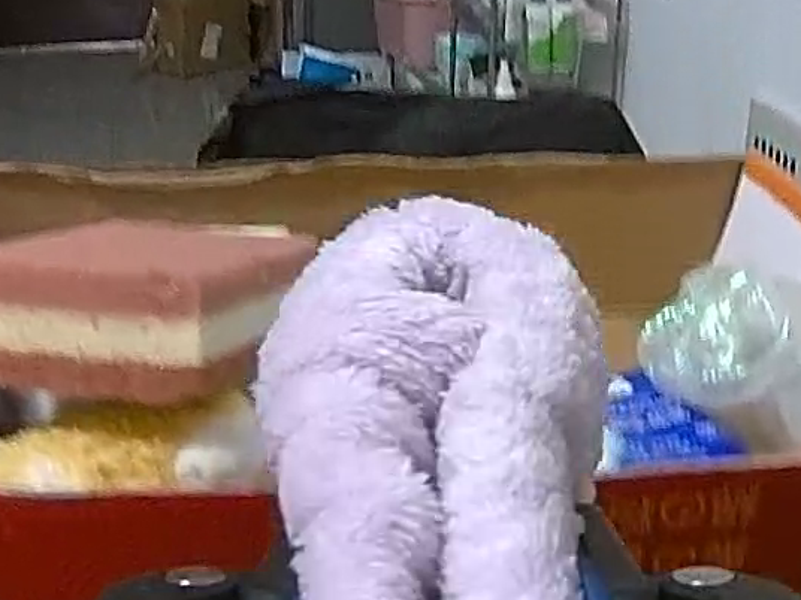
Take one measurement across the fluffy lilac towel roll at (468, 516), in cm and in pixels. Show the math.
Actual span ≈ 3.4 cm
Edge pixels: (279, 512), (580, 519)
Apparent span = √((580 - 279)² + (519 - 512)²) = 301 px
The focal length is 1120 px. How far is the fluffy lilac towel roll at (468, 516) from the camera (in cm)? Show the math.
Distance from the camera = focal length × actual span / apparent span = 1120 × 3.4 / 301 = 12.7 cm
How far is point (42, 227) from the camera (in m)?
0.416
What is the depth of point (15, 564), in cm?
21.6
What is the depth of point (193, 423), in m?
0.262
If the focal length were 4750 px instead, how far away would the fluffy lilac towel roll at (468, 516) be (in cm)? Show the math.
Distance from the camera = focal length × actual span / apparent span = 4750 × 3.4 / 301 = 53.7 cm
